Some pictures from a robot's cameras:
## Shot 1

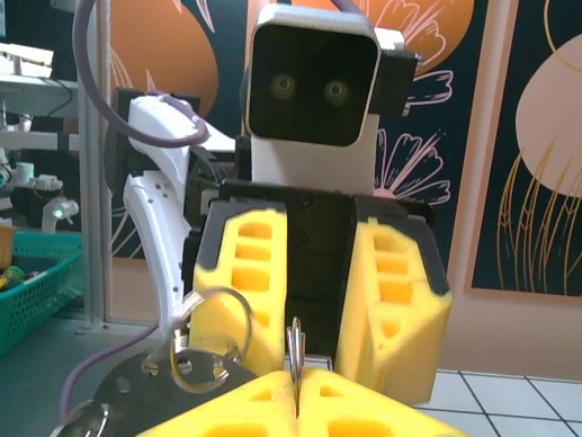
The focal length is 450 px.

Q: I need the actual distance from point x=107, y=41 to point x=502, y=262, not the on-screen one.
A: 0.708 meters
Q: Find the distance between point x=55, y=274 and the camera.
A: 0.709 meters
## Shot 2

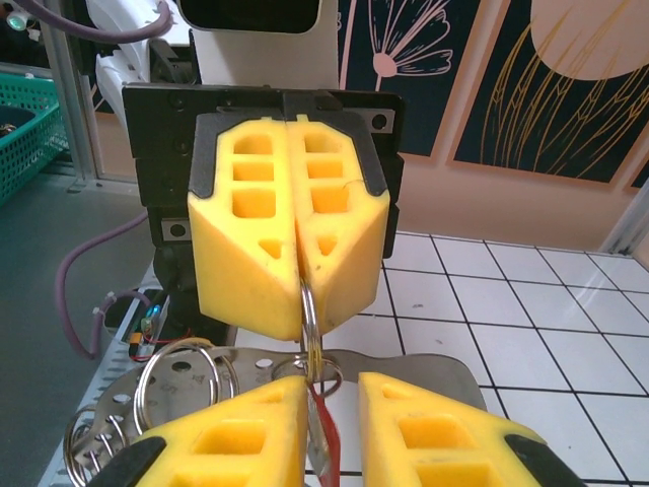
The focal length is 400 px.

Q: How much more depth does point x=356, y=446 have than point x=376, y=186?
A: 0.271 meters
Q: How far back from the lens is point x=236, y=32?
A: 0.136 meters
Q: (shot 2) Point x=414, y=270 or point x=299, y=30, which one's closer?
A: point x=299, y=30
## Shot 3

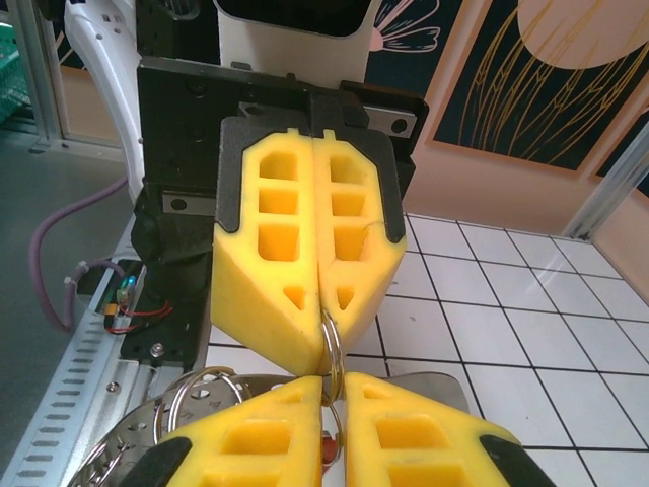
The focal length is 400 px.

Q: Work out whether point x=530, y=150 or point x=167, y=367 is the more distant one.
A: point x=530, y=150
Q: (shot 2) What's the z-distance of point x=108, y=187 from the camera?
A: 0.666 meters
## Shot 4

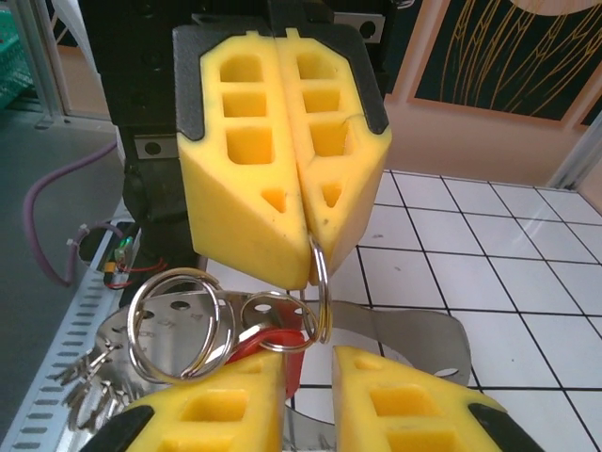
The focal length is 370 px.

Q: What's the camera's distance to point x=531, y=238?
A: 0.600 meters
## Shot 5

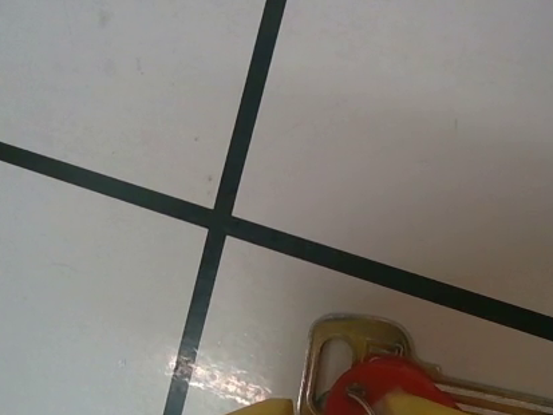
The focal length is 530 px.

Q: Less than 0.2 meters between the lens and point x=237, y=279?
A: yep
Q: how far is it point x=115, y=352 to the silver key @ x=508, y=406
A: 0.079 meters
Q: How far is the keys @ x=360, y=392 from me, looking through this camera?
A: 0.095 meters
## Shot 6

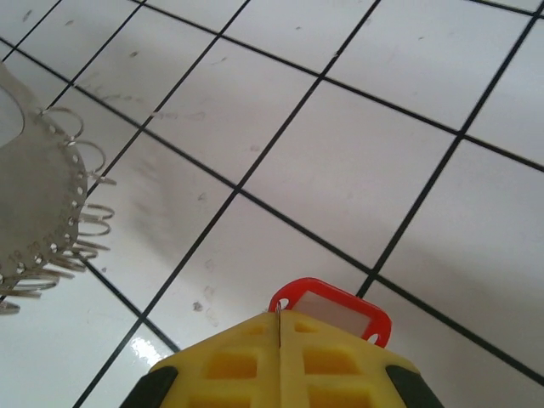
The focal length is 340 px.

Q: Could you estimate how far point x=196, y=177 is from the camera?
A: 0.232 meters
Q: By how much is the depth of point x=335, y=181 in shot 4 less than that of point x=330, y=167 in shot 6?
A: 0.131 meters
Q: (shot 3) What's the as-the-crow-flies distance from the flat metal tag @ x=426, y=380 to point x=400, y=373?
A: 0.031 meters
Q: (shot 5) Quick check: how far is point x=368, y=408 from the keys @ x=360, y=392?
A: 0.003 meters
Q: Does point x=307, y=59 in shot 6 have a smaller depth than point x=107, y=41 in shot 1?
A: yep
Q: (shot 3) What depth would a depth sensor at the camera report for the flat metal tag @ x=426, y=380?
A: 0.450 meters
